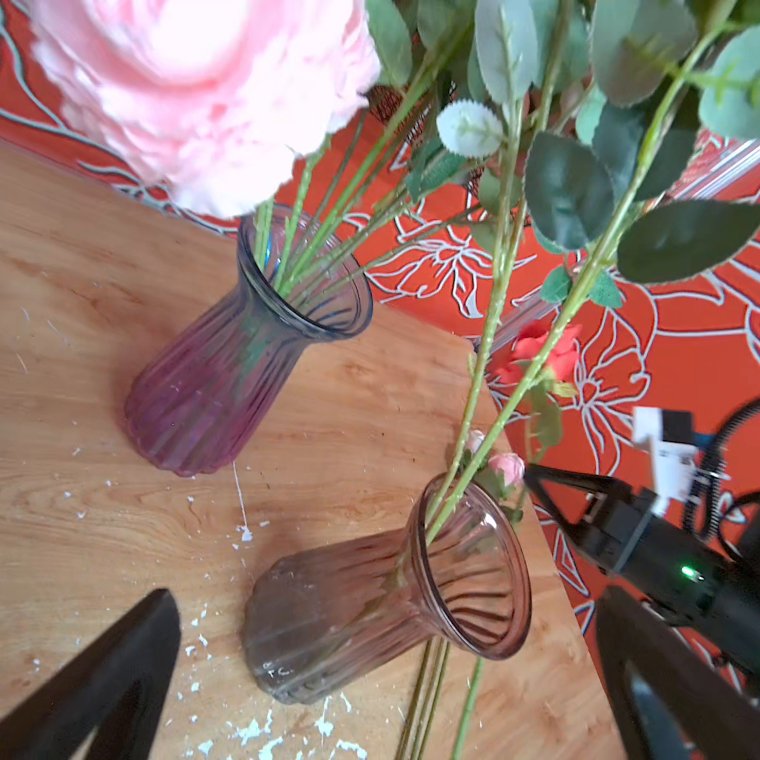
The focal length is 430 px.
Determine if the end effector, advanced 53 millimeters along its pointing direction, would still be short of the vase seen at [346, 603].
Yes.

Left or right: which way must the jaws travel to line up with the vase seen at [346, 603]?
That's left.

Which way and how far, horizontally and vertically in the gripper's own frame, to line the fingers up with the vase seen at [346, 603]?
Go 22 millimeters to the left and 166 millimeters down.

